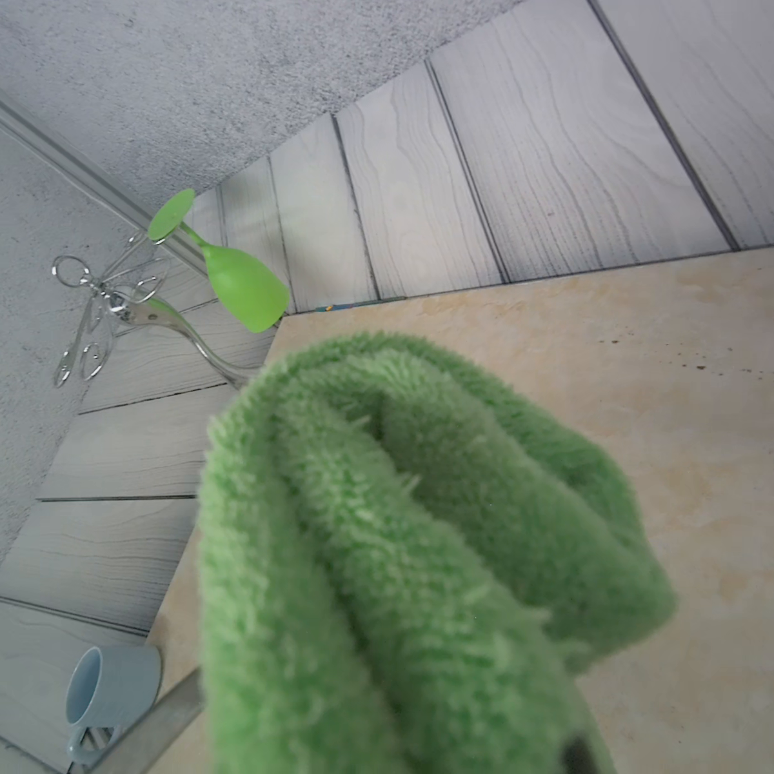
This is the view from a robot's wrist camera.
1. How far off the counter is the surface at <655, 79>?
15.4 cm.
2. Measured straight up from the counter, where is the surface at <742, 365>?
0.0 cm.
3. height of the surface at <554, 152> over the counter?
12.7 cm.
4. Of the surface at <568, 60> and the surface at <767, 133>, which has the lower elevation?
The surface at <767, 133>.
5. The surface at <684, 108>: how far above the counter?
12.6 cm.
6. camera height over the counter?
39.7 cm.
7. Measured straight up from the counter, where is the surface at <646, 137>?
11.4 cm.
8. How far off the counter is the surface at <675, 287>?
0.0 cm.
